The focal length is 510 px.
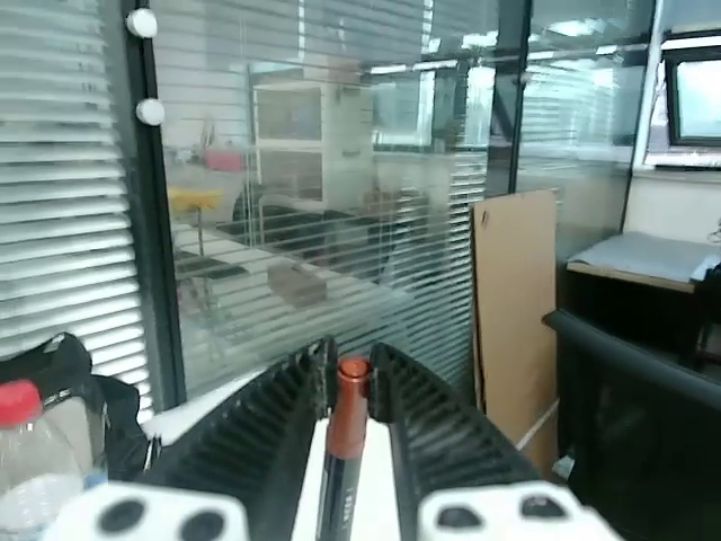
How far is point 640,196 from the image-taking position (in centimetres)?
191.5

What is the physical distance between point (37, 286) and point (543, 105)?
3.883 ft

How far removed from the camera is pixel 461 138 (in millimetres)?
1123

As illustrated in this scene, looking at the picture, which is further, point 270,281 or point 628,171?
point 628,171

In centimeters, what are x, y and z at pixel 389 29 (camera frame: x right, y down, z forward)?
(3.0, -42.6, 90.1)

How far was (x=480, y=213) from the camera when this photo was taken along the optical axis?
115.4 cm

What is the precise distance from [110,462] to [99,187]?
13.34 inches

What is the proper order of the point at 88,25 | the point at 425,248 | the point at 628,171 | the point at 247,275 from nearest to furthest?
the point at 88,25, the point at 247,275, the point at 425,248, the point at 628,171

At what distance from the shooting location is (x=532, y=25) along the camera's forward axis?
47.24 inches

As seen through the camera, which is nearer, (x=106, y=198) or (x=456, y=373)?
(x=106, y=198)

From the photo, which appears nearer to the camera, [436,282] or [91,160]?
[91,160]

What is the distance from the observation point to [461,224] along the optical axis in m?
1.20

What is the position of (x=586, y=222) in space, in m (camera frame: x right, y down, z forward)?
(0.704, -0.159, 1.676)

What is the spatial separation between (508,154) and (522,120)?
0.09 metres

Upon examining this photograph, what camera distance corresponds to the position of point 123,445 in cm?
52.6

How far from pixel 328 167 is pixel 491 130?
0.49 m

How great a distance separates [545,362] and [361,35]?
1.09m

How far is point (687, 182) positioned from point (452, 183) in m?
1.17

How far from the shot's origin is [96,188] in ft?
2.12

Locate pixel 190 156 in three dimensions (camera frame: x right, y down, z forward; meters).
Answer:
(-0.253, -0.160, 0.711)

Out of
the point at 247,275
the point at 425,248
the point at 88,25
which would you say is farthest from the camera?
the point at 425,248

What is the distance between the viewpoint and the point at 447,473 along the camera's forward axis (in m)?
0.09

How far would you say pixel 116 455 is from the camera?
0.52 metres
